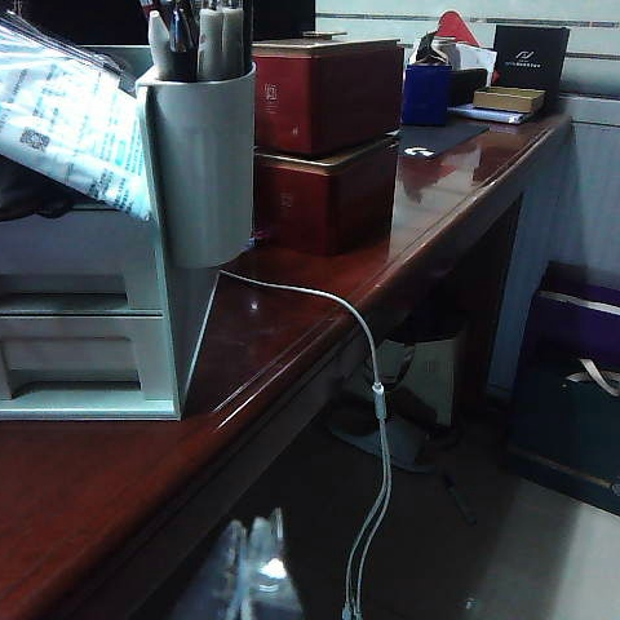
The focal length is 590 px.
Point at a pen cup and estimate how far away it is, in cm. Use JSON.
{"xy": [202, 155], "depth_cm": 29.1}
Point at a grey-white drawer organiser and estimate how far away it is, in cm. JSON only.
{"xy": [72, 311], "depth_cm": 32.8}
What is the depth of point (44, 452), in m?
0.33
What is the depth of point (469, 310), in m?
1.47
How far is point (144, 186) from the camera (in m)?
0.29
